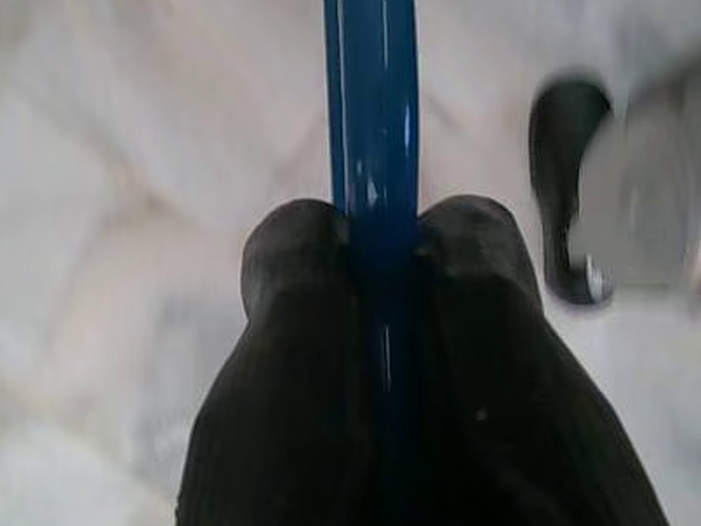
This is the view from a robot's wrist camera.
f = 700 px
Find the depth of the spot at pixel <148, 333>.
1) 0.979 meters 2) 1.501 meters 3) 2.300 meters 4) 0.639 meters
4)

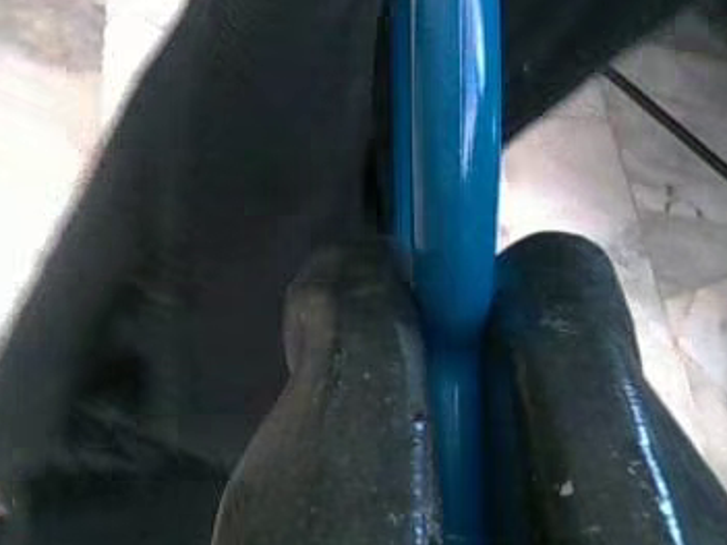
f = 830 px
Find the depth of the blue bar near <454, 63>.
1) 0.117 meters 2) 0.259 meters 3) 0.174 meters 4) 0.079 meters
4)

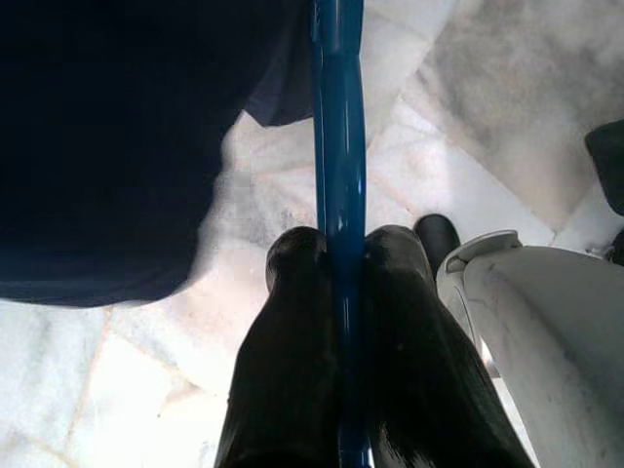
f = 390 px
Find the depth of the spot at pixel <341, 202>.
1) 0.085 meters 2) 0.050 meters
1)

